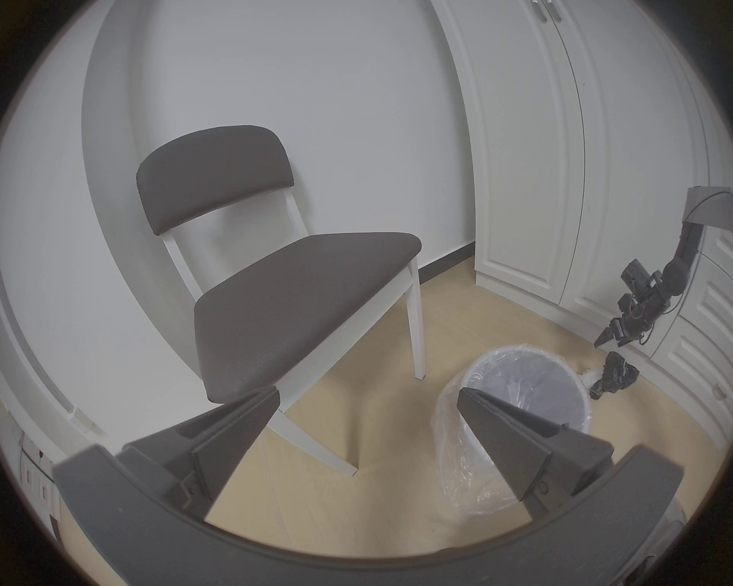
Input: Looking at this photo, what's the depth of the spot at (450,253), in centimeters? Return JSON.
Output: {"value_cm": 103.7}
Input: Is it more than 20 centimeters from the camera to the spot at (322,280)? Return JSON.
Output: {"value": true}
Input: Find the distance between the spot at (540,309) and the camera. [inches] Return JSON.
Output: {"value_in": 24.3}
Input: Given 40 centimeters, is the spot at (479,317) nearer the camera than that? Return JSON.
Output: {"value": false}
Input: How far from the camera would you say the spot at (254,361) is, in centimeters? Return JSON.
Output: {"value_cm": 16.4}
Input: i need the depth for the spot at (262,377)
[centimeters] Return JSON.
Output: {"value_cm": 15.8}
